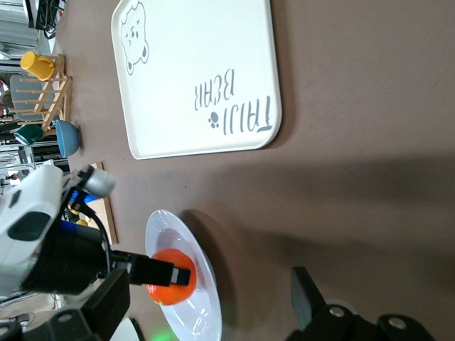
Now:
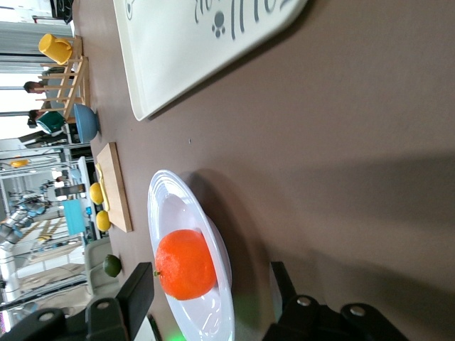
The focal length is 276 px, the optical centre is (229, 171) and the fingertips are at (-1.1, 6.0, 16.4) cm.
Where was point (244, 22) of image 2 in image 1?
[233, 128]
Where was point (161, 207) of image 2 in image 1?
[158, 234]
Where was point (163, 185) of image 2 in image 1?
[162, 221]
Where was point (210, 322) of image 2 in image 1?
[199, 324]
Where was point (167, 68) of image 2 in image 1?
[167, 129]
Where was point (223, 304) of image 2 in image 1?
[212, 310]
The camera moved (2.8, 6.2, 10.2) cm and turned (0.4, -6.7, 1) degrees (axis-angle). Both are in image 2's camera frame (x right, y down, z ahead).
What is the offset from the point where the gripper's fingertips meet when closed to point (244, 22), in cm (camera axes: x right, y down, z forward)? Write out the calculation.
In image 1: (233, 128)
Lens distortion: small
With the camera's turn undone = (233, 128) rotated by (-0.4, 6.7, -1) degrees = (265, 129)
Disparity in y = 129 - 22 = 107 px
Pixels from centre = 129 - 171 = -42 px
Depth = (focal length × move down - pixels from centre × move ahead) / disparity = (276 × 6.2 - (-42) × 10.2) / 107 = (1711.2 - (-428.4)) / 107 = 2139.6 / 107 = 20.0 cm
Right of the camera = (x - centre x) × depth / focal length = (244 - 229) × 20.0 / 276 = 1.1 cm
Down from the camera = (y - centre y) × depth / focal length = (22 - 171) × 20.0 / 276 = -10.8 cm
From the fingertips = (right, down, depth) - fingertips = (1.1, -10.8, 20.0) - (-1.1, 6.0, 16.4) = (2.2, -16.8, 3.6) cm
Between the fingers? no
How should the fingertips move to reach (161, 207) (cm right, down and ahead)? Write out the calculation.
In image 1: (158, 234)
Lens distortion: small
With the camera's turn undone = (158, 234) rotated by (-0.4, 6.7, -1) degrees = (193, 236)
Disparity in x = 193 - 161 = 32 px
Pixels from centre = 193 - 229 = -36 px
Depth = (focal length × move right - pixels from centre × move ahead) / disparity = (276 × 2.8 - (-36) × 10.2) / 32 = (772.8 - (-367.2)) / 32 = 1140 / 32 = 35.6 cm
Right of the camera = (x - centre x) × depth / focal length = (161 - 229) × 35.6 / 276 = -8.8 cm
Down from the camera = (y - centre y) × depth / focal length = (207 - 171) × 35.6 / 276 = 4.6 cm
From the fingertips = (right, down, depth) - fingertips = (-8.8, 4.6, 35.6) - (-1.1, 6.0, 16.4) = (-7.7, -1.4, 19.2) cm
Between the fingers? no
